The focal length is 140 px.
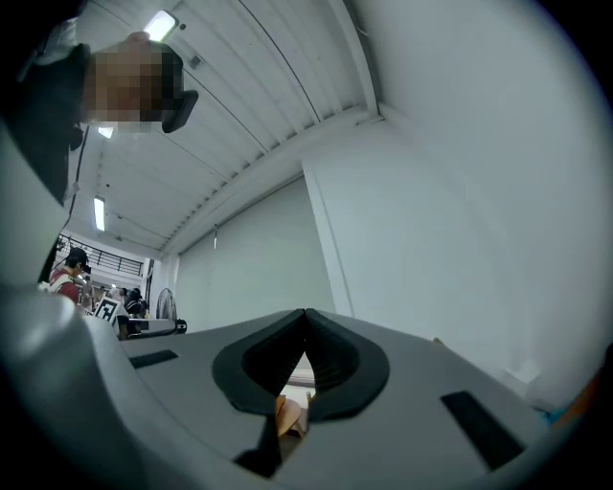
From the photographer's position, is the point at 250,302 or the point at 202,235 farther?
the point at 202,235

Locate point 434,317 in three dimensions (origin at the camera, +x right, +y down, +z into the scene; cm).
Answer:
(67.1, 40.6, 57.3)

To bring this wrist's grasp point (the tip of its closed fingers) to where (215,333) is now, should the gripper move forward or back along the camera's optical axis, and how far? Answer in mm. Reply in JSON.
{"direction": "back", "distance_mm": 45}

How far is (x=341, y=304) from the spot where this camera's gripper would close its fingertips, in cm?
83.0

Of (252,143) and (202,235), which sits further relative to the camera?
(202,235)

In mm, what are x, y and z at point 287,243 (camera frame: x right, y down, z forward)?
(-189, 25, 1365)

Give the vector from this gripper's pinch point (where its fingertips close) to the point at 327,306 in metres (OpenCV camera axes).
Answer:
(0.148, 0.429, 0.898)

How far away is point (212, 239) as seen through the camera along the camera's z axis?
7.095 ft

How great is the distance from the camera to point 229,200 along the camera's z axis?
6.121 ft

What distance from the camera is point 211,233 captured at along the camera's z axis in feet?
7.355

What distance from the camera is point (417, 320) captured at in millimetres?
616

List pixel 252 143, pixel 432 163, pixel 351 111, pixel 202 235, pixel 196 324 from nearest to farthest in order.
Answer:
pixel 432 163, pixel 351 111, pixel 252 143, pixel 196 324, pixel 202 235

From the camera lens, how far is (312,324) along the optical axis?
93mm

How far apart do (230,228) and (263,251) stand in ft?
2.883

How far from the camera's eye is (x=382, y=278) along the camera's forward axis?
776 millimetres

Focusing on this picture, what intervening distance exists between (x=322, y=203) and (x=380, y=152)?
667mm

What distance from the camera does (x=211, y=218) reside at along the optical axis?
210.0 centimetres

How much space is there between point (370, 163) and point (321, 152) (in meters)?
0.544

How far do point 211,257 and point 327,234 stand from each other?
6.325 feet

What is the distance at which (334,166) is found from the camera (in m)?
1.206

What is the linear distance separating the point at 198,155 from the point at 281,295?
1.916 metres

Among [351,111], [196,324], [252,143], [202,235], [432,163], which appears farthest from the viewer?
[202,235]

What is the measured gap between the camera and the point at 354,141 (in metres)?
1.196

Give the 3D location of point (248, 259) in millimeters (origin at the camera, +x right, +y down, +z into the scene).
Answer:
(-666, 212, 1559)

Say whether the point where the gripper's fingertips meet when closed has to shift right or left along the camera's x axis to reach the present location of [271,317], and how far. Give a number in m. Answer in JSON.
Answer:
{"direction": "left", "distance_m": 0.019}

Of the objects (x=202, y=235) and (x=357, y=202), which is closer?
(x=357, y=202)

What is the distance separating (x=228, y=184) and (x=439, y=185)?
2328mm
